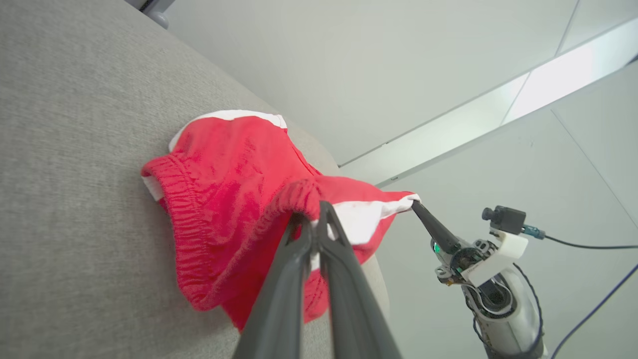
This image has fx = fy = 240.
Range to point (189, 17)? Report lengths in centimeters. 50.9 centimeters
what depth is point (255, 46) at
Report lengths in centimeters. 61.7 centimeters
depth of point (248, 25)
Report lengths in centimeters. 56.7 centimeters
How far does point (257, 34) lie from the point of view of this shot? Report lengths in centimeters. 59.2 centimeters
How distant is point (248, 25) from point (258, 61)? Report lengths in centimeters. 9.5 centimeters
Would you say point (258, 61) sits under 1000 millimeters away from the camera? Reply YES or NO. YES
